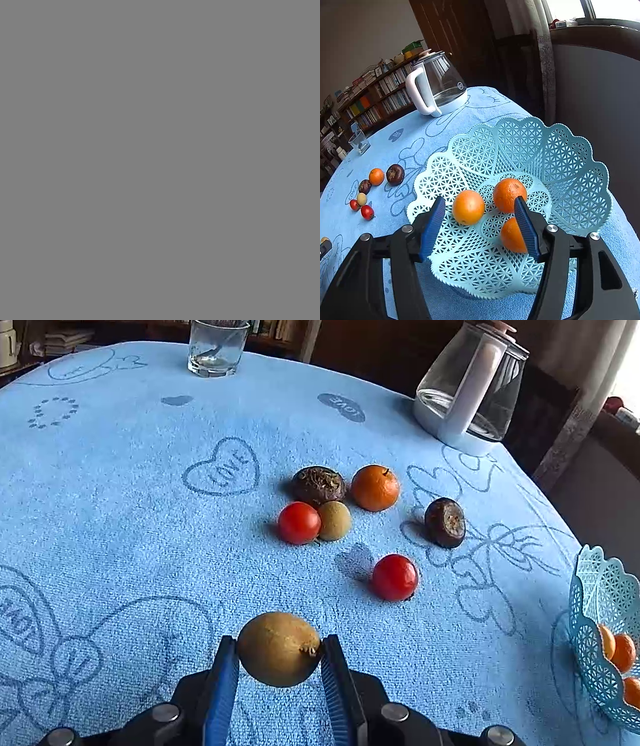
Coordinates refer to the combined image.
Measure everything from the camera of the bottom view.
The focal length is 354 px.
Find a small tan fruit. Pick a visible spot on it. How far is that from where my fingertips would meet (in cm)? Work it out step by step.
Where the fingertips would meet: at (278, 646), depth ≈ 13.1 cm
Small tan fruit: at (334, 519), depth ≈ 23.6 cm
Ahead = object depth - fingertip depth = 23.6 - 13.1 = 10.5 cm
Right of the fingertips ≈ 3.7 cm
Down from the fingertips ≈ -5.8 cm
Distance = sqrt(ahead^2 + right^2 + down^2) = sqrt(10.5^2 + 3.7^2 + (-5.8)^2) = 12.6 cm
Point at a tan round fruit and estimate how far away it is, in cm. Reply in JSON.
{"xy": [279, 649], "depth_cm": 10.9}
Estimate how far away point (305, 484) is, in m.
0.261
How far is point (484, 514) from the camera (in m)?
0.332
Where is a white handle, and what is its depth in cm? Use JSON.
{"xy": [474, 389], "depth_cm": 34.5}
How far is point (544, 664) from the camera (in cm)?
20.9
